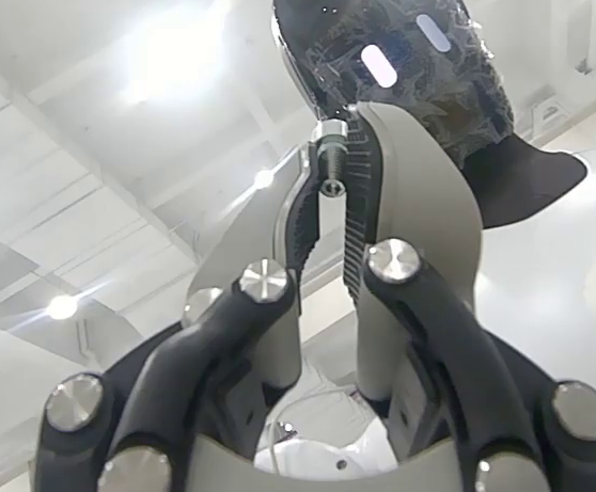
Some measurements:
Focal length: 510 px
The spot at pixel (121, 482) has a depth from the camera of 6.5 centimeters.
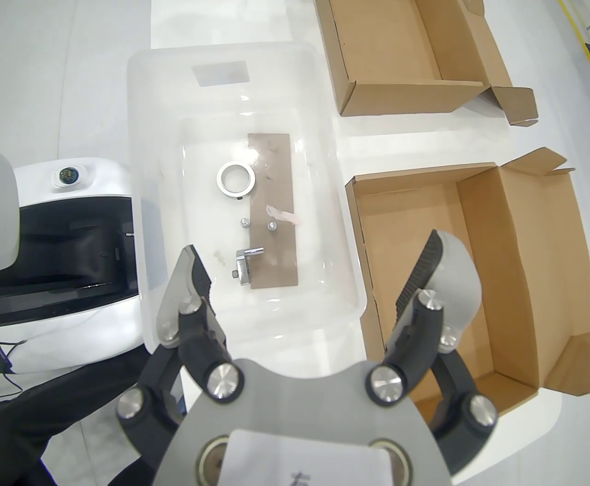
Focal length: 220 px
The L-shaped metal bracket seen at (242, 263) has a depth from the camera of 28.6 centimeters.
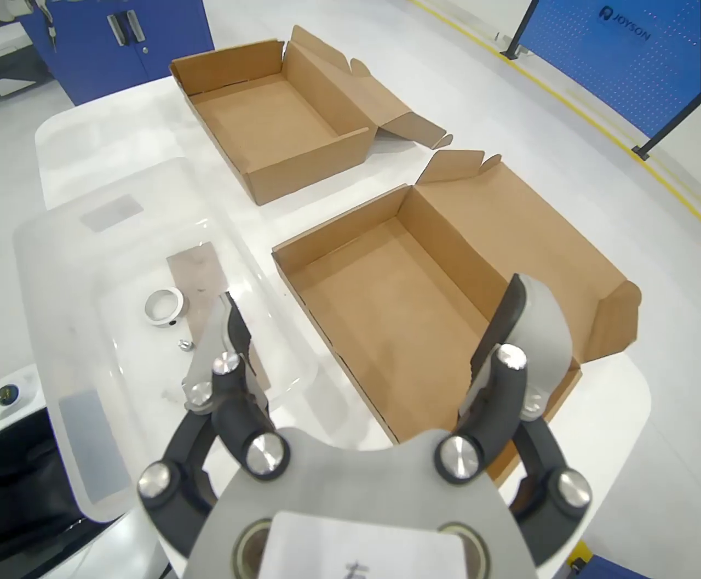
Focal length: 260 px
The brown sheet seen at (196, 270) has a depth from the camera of 34.0 centimeters.
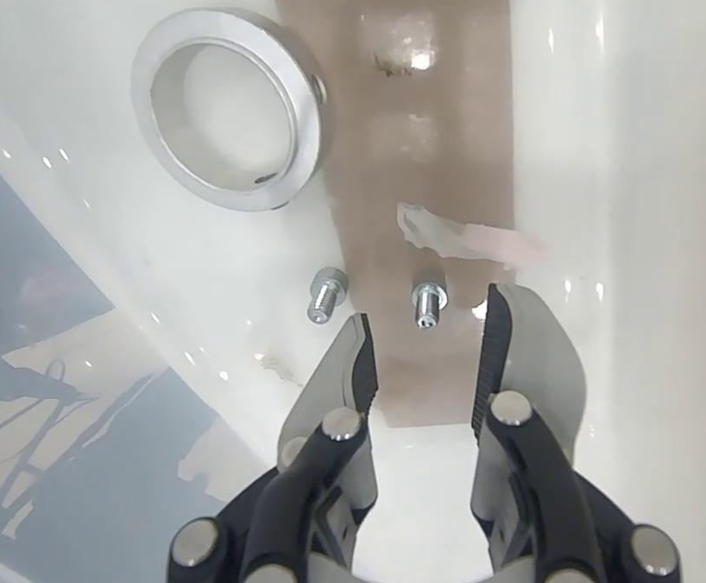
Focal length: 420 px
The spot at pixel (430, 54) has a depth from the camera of 10.8 centimeters.
